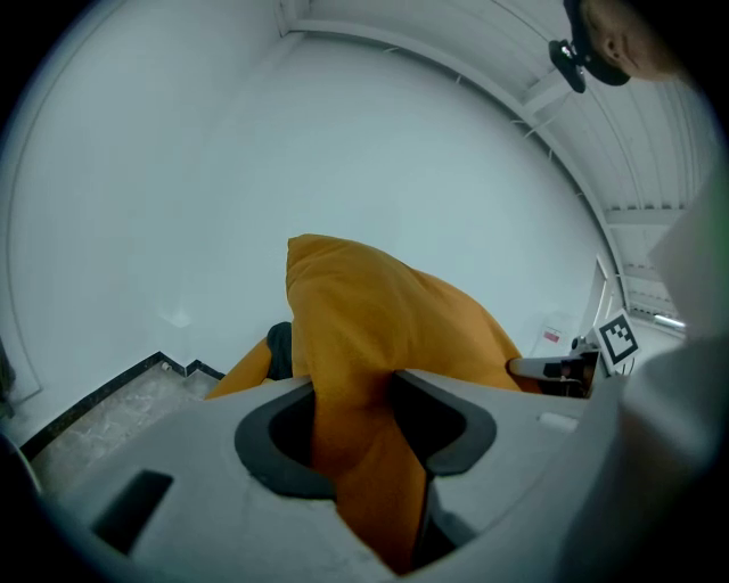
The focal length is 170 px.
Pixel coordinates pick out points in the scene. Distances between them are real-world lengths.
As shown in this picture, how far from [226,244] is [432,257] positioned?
3.770 feet

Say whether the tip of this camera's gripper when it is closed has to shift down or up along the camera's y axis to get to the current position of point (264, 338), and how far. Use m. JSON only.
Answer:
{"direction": "down", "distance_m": 0.216}

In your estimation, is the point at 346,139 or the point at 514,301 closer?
the point at 346,139

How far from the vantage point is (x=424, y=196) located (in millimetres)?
855

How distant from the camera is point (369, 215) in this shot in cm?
84.5

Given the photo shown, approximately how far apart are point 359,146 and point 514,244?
1.177m

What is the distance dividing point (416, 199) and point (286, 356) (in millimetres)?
1086

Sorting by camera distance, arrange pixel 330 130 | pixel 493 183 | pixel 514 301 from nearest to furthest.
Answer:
pixel 330 130 < pixel 493 183 < pixel 514 301

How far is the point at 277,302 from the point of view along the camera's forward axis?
86.3cm

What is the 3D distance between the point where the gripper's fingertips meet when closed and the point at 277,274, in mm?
883

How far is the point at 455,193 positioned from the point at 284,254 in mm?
1023

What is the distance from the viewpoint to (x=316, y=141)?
29.45 inches

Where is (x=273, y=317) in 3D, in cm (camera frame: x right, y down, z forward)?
(-49.9, 15.4, 87.0)

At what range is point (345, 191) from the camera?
814 millimetres

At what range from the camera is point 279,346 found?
0.815 metres

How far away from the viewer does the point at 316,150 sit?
0.758m

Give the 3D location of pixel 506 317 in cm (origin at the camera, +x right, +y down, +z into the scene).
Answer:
(102.0, 20.3, 103.2)

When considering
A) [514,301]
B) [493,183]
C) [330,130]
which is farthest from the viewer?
[514,301]

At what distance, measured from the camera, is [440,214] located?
879 mm

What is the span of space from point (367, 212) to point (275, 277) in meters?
0.590

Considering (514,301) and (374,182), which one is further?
(514,301)

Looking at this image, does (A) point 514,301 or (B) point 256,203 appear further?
(A) point 514,301

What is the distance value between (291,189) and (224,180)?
0.421 meters

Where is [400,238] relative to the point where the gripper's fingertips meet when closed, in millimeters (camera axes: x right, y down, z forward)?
(178, -322, 769)

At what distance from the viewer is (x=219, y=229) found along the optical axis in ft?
2.487

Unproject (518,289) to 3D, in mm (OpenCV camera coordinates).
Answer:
(1121, 5, 1011)

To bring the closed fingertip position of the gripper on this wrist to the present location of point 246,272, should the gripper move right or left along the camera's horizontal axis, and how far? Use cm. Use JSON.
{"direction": "left", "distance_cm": 65.0}
